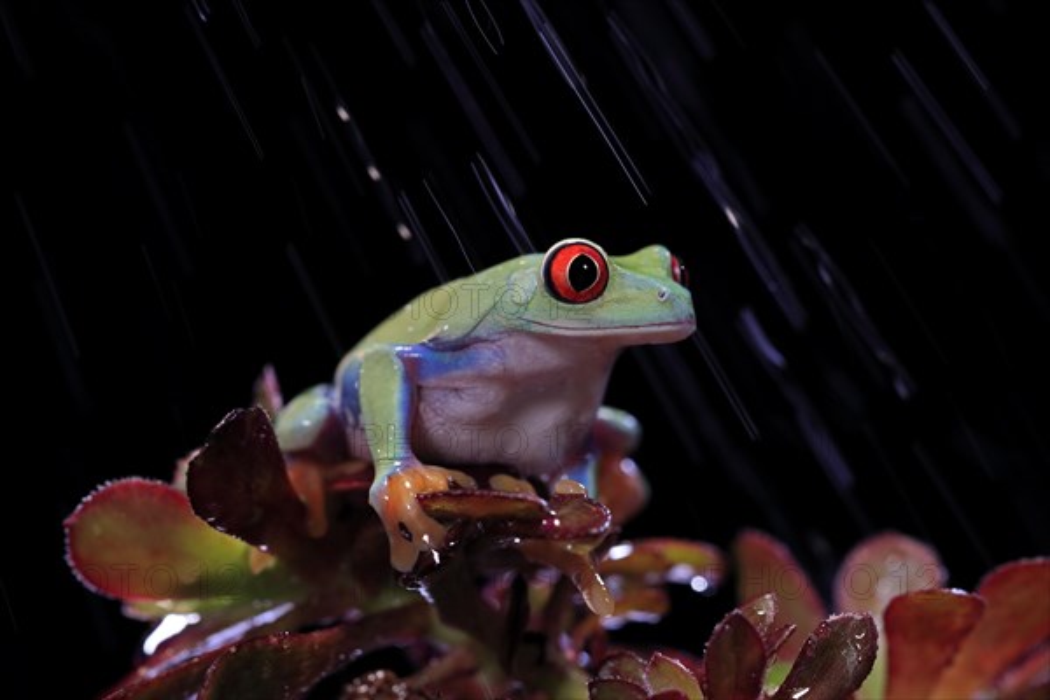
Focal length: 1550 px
Operator: How far into the scene is the frog near (492,382), counting from the camera? (Unit: centimeters) Just the number.
Robot: 17.4
Operator: i need the depth for the spot at (625,574)
(Unit: centimeters) Just the number.
Robot: 19.4
Operator: depth from camera for the spot at (389,478)
(Unit: centimeters) Just the number.
Robot: 16.2
Operator: Quick one: depth of the spot at (466,340)? (Unit: centimeters) Just the number.
Robot: 17.4
Operator: How far off is the spot at (503,289) from whoever took this picture? (Unit: centimeters) Just the number.
Robot: 17.1
